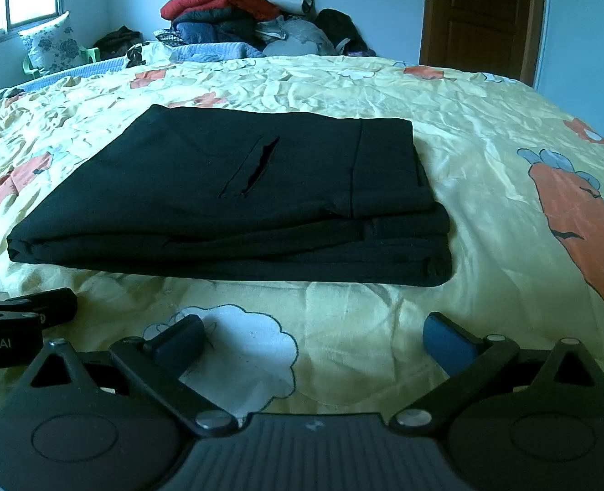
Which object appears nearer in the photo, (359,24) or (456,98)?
(456,98)

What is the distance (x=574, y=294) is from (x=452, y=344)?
10.6 cm

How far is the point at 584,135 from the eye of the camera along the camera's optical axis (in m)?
0.313

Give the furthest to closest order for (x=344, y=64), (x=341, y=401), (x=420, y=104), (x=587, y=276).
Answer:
(x=344, y=64) → (x=420, y=104) → (x=587, y=276) → (x=341, y=401)

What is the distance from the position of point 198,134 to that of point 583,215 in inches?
12.50

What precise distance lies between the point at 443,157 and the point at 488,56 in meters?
2.351

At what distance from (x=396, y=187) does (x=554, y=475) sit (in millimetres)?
168

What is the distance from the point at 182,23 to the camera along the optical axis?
1.656 metres

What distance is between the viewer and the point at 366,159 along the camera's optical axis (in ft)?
0.677

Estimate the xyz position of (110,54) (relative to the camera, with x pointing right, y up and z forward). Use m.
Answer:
(-1.595, 1.548, 2.128)

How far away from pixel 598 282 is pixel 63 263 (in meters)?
0.322

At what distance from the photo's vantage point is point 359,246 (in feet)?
0.529

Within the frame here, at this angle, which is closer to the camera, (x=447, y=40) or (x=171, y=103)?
(x=171, y=103)

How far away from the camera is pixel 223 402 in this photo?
4.62 inches

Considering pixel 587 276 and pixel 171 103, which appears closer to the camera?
pixel 587 276

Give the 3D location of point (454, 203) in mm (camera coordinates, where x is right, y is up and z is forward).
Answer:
(101, 28, 207)

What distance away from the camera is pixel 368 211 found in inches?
6.49

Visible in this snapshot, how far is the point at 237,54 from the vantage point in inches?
38.57

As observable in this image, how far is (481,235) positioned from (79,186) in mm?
289

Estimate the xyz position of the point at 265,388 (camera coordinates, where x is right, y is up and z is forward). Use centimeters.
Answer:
(-1.4, -5.5, 12.3)

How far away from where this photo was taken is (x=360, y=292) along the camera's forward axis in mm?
155

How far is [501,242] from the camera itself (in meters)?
0.175

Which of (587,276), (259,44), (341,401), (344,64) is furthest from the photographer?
(259,44)
